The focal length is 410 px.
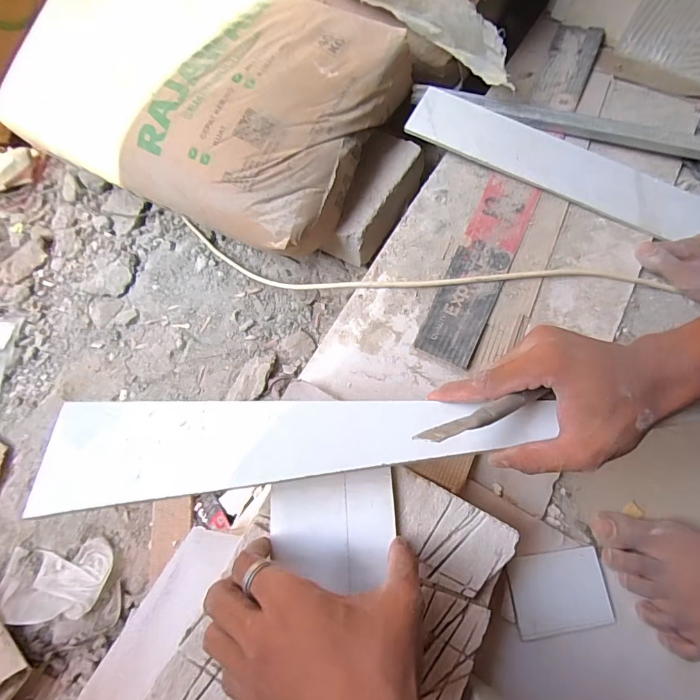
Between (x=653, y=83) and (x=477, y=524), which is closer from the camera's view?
(x=477, y=524)

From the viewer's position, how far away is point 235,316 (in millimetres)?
639

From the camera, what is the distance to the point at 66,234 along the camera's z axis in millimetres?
761

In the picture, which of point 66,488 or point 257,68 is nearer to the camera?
point 66,488

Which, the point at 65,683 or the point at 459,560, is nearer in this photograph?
the point at 459,560

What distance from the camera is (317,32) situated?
0.531 meters

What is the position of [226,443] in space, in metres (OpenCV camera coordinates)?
(-0.088, 0.067, 0.310)

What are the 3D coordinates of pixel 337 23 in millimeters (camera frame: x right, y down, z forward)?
(-15, -450, 548)

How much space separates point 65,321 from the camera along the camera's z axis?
0.703 meters

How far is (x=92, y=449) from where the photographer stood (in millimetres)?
317

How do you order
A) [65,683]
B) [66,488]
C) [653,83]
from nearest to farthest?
[66,488], [65,683], [653,83]

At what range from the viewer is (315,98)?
0.511m

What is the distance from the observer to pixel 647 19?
558mm

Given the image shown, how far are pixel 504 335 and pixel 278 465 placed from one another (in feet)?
0.974

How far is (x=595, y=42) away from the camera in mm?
589

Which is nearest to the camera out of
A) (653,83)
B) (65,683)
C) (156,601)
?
(156,601)

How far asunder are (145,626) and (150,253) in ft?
1.786

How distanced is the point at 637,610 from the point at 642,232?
427 mm

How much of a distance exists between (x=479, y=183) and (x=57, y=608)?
734 millimetres

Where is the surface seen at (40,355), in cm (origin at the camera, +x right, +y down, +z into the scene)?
(-48.2, 0.5, 69.0)

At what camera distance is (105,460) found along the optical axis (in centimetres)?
31.3

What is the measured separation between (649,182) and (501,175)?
7.92 inches

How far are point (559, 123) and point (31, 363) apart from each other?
869 mm
